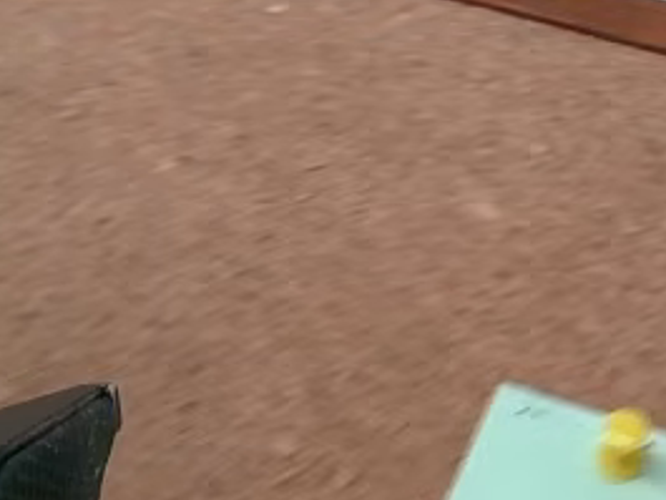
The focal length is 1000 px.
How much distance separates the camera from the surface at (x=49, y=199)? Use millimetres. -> 204 millimetres.
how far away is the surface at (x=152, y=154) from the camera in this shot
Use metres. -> 0.212 metres.
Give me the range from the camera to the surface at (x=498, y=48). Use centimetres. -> 22.8 centimetres.
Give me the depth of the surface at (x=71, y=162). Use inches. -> 8.4 inches.
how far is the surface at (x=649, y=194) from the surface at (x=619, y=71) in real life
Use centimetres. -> 3.9 centimetres.
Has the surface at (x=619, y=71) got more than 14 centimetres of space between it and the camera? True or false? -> True.
